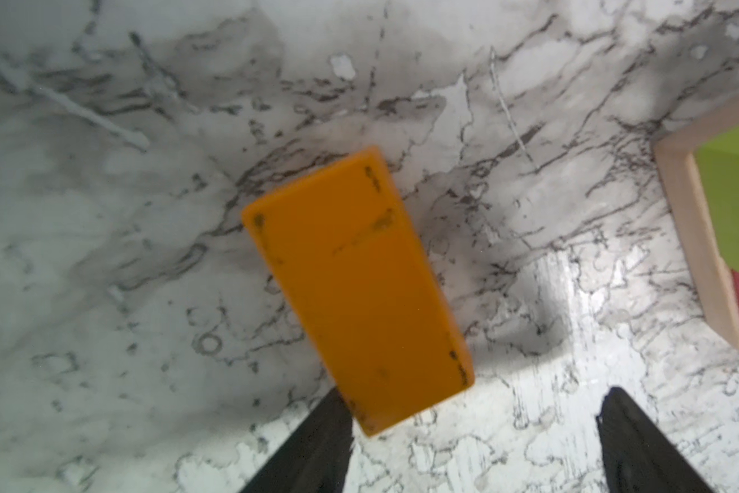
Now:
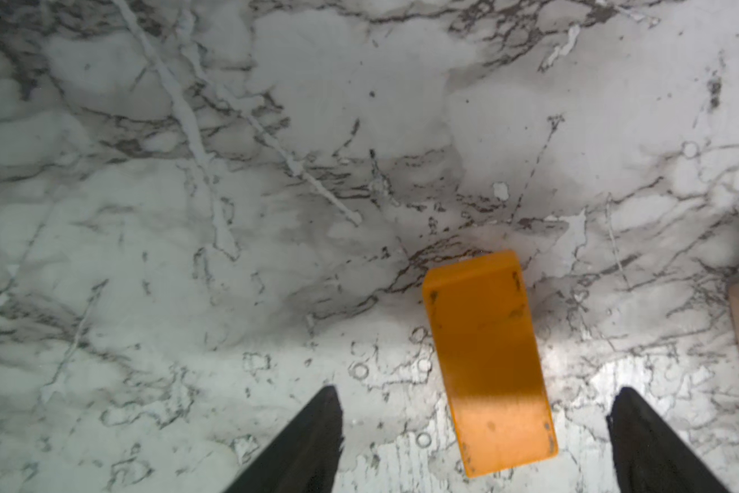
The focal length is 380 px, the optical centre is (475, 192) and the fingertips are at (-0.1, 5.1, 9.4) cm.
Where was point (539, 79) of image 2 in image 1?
out of view
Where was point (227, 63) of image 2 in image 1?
out of view
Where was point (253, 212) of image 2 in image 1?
out of view
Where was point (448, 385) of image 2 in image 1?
[313, 334]
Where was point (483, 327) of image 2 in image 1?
[341, 251]
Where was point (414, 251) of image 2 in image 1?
[240, 173]
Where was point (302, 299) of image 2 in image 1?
[96, 269]
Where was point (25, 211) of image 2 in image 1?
out of view
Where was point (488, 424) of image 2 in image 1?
[377, 371]
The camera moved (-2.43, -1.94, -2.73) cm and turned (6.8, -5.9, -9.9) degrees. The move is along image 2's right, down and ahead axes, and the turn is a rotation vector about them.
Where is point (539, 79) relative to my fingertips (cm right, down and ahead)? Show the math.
In image 1: out of view, so can't triangulate
Depth by eye ~ 11.3 cm
Right of the camera ~ 1.9 cm
Down from the camera ~ -3.1 cm
Offset = (right, down, depth) - fingertips = (1.9, -3.1, 11.3) - (-0.1, 5.1, 9.4) = (2.0, -8.2, 1.9) cm
If I closed now, would that point be between the fingertips? no
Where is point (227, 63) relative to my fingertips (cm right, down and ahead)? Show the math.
In image 1: out of view, so can't triangulate
Depth by eye ~ 11.0 cm
Right of the camera ~ -7.2 cm
Down from the camera ~ -3.5 cm
Offset = (right, down, depth) - fingertips = (-7.2, -3.5, 11.0) - (-0.1, 5.1, 9.4) = (-7.1, -8.6, 1.6) cm
If I closed now, would that point be between the fingertips? no
